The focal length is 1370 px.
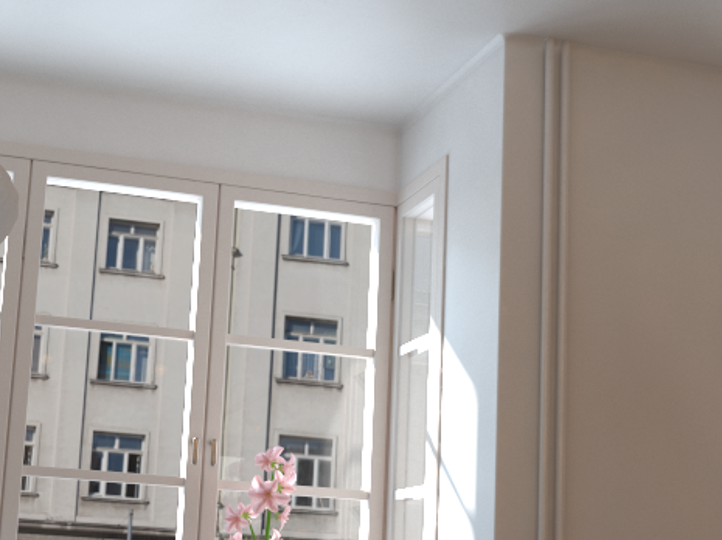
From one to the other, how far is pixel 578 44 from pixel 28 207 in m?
1.96

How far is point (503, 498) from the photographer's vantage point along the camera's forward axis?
13.6ft

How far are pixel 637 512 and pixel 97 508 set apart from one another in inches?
2140

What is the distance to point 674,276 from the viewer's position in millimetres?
4498

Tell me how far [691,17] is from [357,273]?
52.3 m

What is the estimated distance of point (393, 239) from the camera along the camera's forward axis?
5.26 metres

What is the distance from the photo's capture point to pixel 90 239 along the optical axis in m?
59.2

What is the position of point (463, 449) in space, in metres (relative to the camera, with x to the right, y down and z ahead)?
(0.33, 0.58, 4.41)

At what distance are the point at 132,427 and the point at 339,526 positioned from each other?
10096mm

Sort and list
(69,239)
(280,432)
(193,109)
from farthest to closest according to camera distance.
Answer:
(69,239) > (280,432) > (193,109)

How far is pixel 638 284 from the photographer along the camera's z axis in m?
4.45

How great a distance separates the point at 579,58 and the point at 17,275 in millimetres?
2043

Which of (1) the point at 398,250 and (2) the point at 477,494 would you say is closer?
(2) the point at 477,494

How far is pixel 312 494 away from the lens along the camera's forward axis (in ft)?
16.2

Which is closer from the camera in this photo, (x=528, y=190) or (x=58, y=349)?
(x=528, y=190)

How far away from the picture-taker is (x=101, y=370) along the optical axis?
58.0m

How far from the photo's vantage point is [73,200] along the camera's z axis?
5956 cm

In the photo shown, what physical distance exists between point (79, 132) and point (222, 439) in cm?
5084

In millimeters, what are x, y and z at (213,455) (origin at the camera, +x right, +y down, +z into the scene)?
(-519, 654, 4787)

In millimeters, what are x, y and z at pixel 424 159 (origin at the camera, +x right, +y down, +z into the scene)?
(230, -403, 5069)

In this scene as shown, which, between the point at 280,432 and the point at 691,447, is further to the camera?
the point at 280,432

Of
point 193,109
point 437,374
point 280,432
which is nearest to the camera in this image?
point 437,374

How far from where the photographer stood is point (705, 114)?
4676mm
